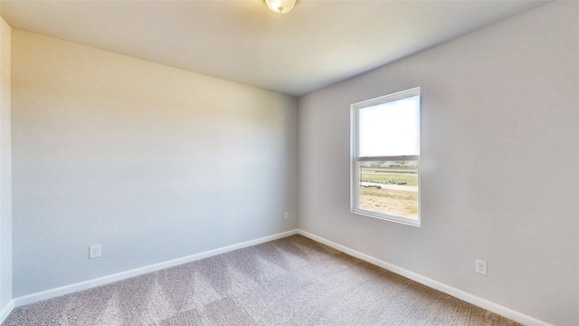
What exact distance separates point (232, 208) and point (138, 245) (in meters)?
1.13

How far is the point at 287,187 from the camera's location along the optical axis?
150 inches

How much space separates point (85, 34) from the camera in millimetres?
2035

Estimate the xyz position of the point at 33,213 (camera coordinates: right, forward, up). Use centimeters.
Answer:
(-225, 202, -44)

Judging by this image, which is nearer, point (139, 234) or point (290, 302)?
point (290, 302)

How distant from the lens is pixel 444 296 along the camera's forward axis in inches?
82.1

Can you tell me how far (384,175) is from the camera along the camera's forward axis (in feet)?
9.07

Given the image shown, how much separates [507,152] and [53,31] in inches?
153

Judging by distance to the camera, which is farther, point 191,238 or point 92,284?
point 191,238

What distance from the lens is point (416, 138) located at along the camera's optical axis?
242 cm

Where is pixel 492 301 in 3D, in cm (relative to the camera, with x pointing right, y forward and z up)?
(166, 188, -113)

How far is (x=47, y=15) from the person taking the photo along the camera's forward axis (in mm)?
1779

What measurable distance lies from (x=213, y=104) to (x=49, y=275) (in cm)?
234

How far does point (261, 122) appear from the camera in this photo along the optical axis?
350cm

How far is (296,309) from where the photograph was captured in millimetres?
1938

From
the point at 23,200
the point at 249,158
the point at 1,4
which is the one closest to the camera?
the point at 1,4

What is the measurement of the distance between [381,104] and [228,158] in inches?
82.2

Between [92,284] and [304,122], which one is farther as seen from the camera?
[304,122]

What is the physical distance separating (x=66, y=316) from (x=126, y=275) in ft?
1.91

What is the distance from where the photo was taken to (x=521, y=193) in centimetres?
174

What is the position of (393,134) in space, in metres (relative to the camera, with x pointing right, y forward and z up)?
(1.20, 2.67, 0.33)

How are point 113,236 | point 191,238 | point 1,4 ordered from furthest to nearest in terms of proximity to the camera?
point 191,238
point 113,236
point 1,4

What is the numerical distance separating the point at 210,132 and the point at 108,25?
1.40 meters
